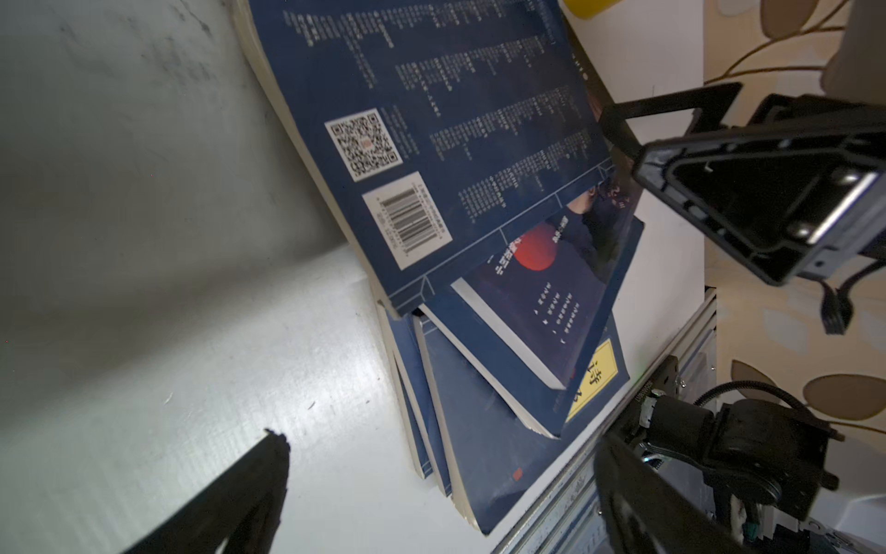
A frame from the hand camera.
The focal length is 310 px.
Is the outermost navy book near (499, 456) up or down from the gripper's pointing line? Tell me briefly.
Move the gripper down.
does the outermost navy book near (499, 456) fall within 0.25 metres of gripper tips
Yes.
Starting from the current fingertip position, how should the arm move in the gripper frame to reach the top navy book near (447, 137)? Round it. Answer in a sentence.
From the current fingertip position, the top navy book near (447, 137) is reached by moving 0.00 metres to the right, 0.08 metres up and 0.09 metres forward.
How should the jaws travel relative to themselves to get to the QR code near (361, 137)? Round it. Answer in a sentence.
The move that takes the tool tip to the QR code near (361, 137), in its own frame, is 0.03 metres to the left, 0.08 metres up and 0.07 metres forward.
